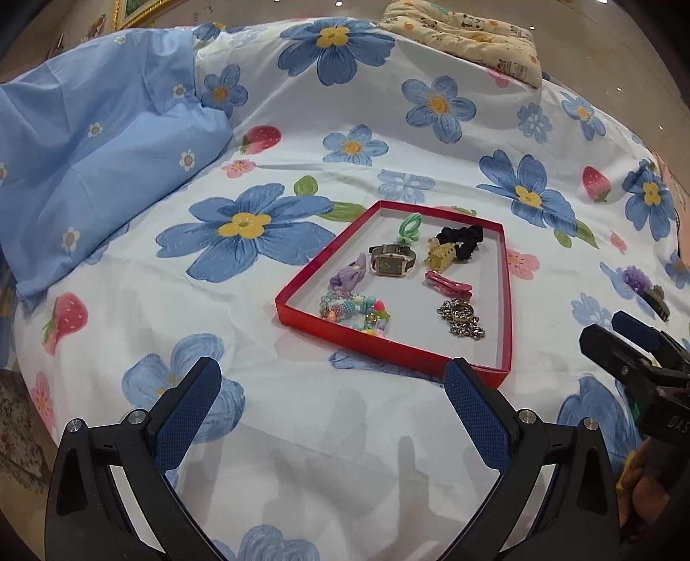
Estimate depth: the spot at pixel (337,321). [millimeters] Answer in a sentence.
The camera sees the spot at pixel (337,321) at a depth of 245 millimeters.
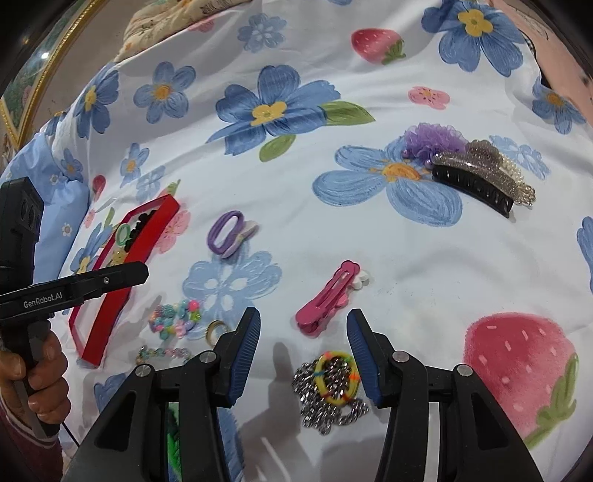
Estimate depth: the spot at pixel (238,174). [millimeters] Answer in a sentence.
The camera sees the spot at pixel (238,174) at a depth of 302 millimeters.
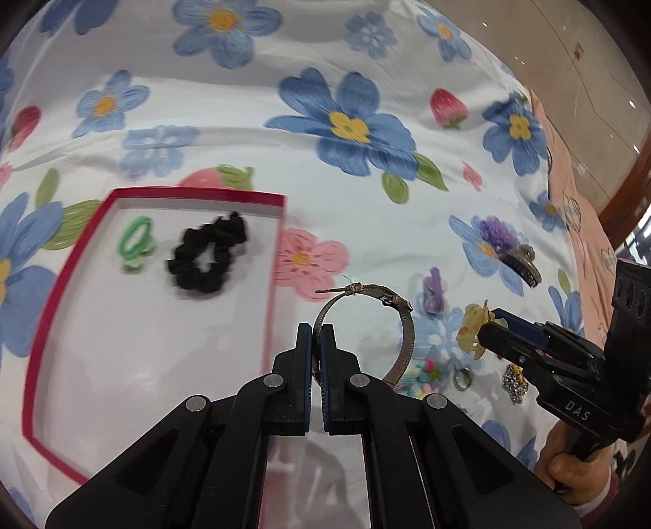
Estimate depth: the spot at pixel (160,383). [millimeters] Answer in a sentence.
The camera sees the spot at pixel (160,383) at a depth of 147 millimeters.
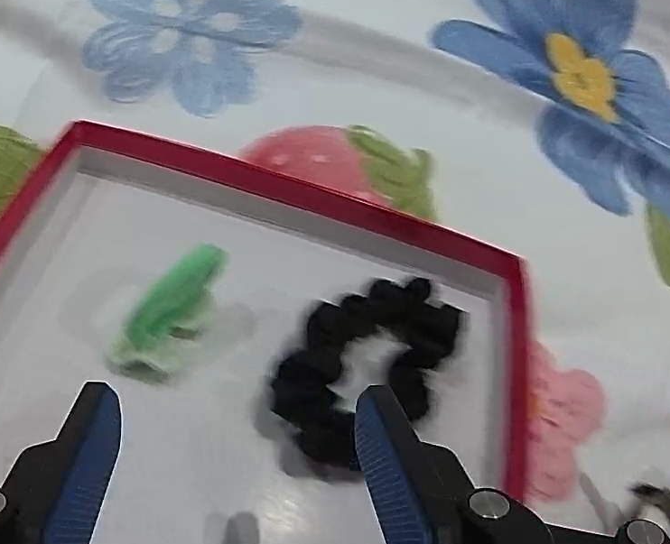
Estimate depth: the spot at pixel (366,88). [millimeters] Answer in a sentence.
The camera sees the spot at pixel (366,88) at a depth of 296 millimeters.
